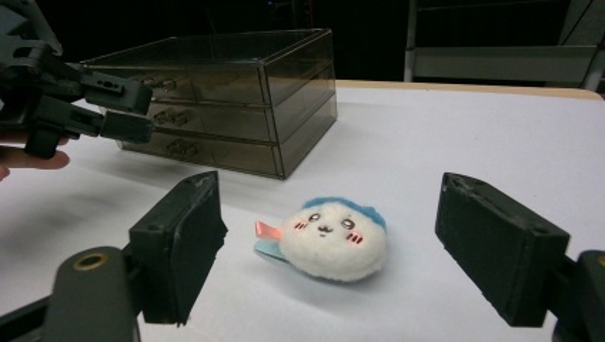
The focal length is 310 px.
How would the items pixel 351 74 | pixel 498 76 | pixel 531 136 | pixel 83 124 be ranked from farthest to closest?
pixel 351 74, pixel 498 76, pixel 531 136, pixel 83 124

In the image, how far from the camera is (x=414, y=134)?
31.8cm

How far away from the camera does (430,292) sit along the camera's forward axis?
0.556ft

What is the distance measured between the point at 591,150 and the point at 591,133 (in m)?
0.034

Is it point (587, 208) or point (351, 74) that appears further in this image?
point (351, 74)

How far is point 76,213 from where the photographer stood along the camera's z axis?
0.275 m

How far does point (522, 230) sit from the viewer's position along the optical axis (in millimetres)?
65

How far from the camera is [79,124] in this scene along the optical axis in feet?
0.807

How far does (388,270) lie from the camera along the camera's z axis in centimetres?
18.5

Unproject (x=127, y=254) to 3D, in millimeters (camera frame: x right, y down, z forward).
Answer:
(-38, 18, 67)

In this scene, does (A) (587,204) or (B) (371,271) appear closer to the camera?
(B) (371,271)

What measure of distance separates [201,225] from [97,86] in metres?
0.192

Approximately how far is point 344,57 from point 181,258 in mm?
1823

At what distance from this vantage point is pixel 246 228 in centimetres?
23.1

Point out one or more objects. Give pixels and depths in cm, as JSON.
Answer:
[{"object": "toy", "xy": [331, 238], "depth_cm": 17.0}]

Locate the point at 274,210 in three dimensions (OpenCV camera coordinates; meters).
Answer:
(-0.021, 0.030, 0.245)

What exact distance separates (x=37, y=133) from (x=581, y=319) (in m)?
0.304

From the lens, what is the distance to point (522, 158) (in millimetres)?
261
